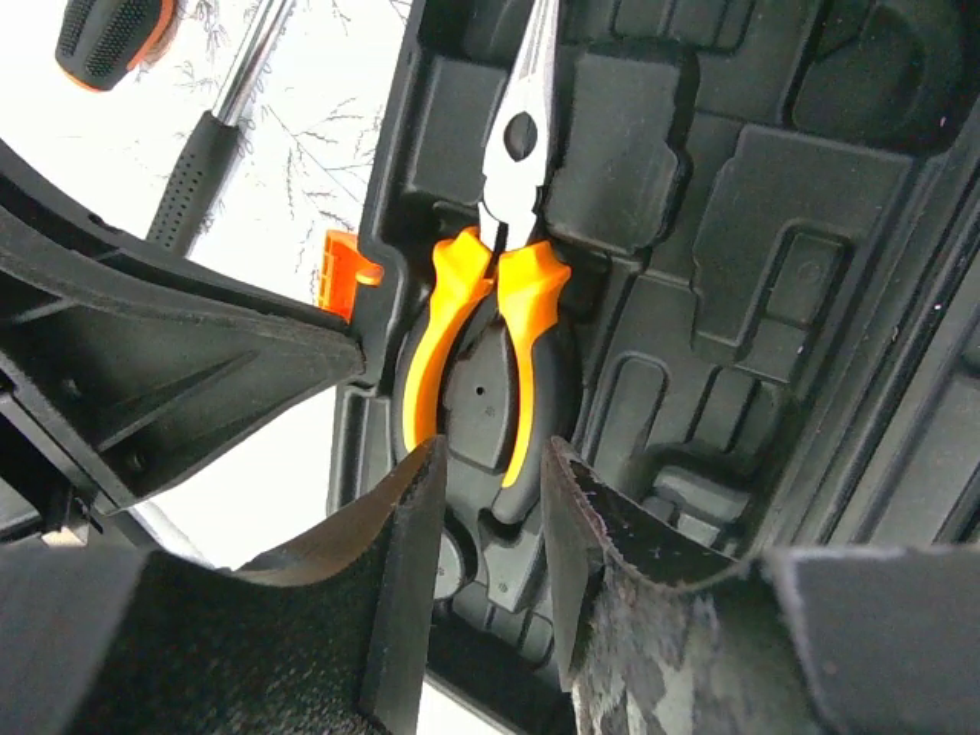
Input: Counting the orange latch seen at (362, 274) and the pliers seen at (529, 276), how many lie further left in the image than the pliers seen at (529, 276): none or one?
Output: One.
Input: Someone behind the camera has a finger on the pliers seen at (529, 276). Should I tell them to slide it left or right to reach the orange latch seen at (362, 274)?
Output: Left.
